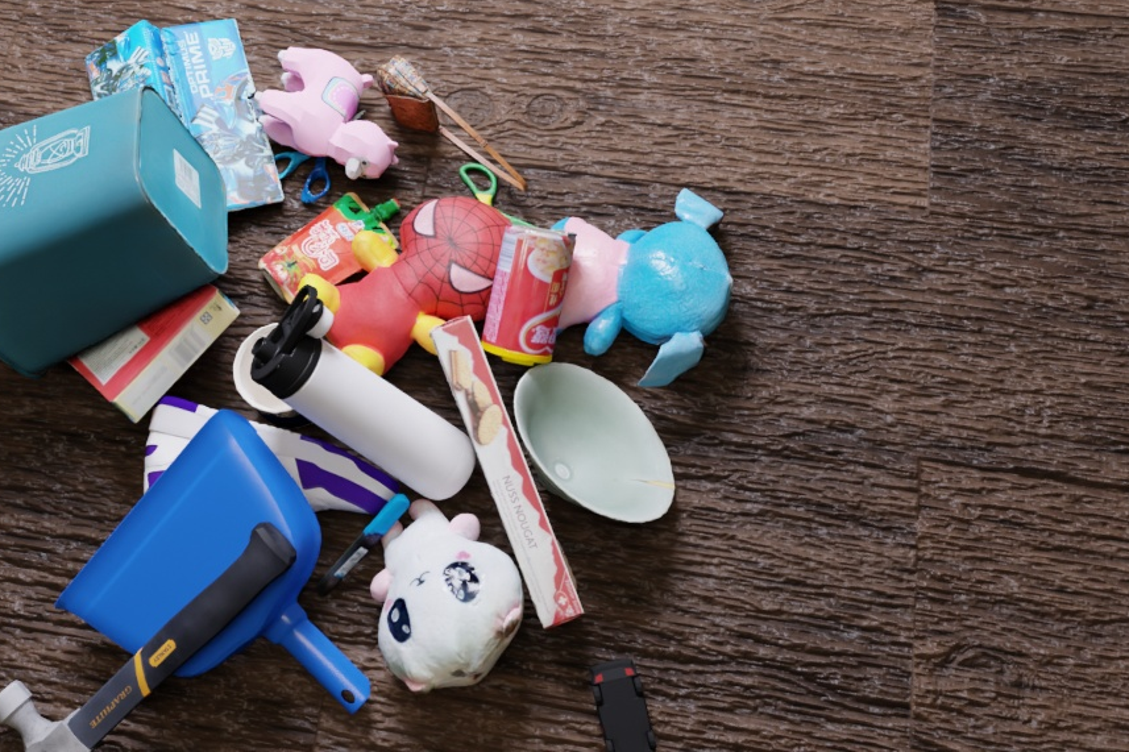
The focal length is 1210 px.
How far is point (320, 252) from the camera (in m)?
1.203
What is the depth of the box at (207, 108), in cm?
127.4
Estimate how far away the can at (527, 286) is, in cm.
110.8
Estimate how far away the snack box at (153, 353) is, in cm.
116.6
